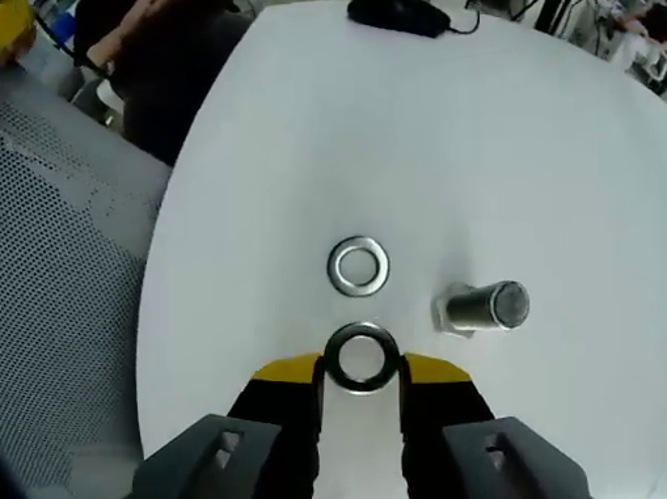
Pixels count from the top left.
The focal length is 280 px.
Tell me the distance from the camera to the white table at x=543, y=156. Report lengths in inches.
6.5in.
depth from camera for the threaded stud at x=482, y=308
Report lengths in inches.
3.6in.
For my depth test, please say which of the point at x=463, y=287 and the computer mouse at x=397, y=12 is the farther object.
The computer mouse at x=397, y=12.
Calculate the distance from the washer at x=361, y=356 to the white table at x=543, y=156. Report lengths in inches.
8.0in.
